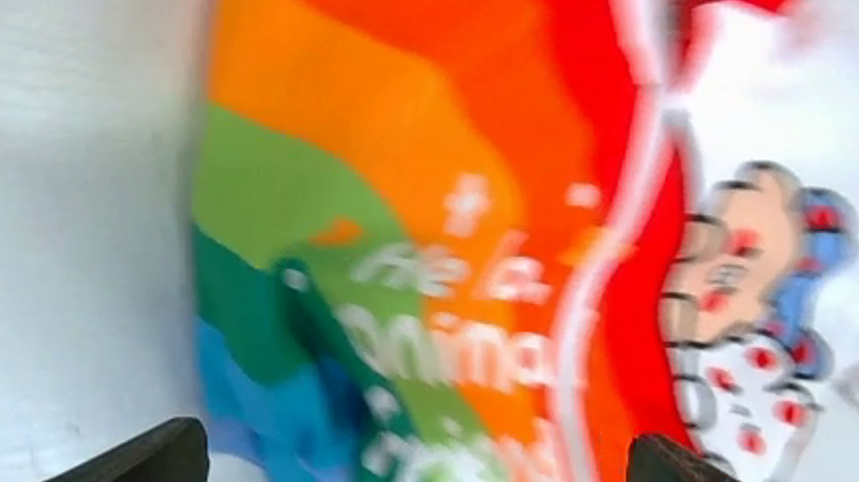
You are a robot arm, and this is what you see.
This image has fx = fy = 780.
I need to line up with the spot seen at [445, 269]. How far sideways (centimeters)?
Answer: I'd say 0.5 cm right.
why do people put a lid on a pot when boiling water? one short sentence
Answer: it keeps the heat in so the water boils faster.
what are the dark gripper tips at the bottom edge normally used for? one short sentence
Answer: they're used for grabbing and holding things.
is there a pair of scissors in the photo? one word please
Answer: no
What depth does the camera see the spot seen at [445, 269] at (centimeters)?
Answer: 26.2 cm.
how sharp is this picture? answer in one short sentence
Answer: it's quite blurry, so the white lettering is hard to read.
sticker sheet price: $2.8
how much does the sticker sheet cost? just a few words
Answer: $2.8
